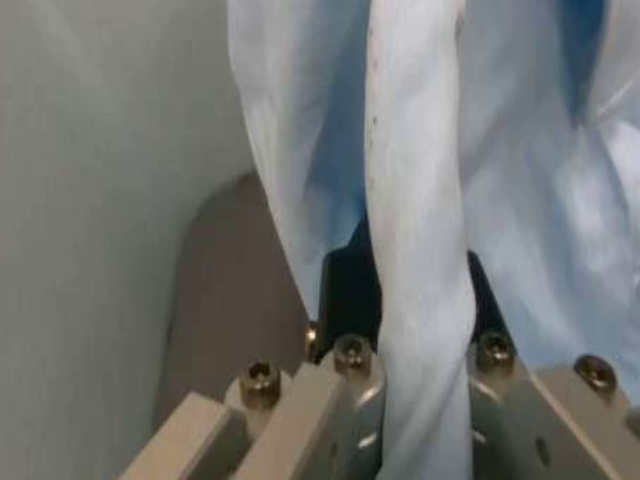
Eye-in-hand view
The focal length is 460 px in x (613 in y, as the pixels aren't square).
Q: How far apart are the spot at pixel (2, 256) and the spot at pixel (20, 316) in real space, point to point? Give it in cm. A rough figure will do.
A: 5 cm.
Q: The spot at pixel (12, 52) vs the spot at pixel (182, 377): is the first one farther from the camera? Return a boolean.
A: False
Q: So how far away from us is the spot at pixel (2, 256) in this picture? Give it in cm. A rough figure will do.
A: 46 cm.
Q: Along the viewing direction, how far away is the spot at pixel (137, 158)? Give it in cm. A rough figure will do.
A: 64 cm.
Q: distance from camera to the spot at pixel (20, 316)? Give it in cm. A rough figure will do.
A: 47 cm.
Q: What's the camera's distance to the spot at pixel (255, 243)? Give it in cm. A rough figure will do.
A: 65 cm.
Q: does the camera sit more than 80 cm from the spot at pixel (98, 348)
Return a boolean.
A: False
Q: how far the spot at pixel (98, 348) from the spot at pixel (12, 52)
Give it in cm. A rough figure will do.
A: 26 cm.
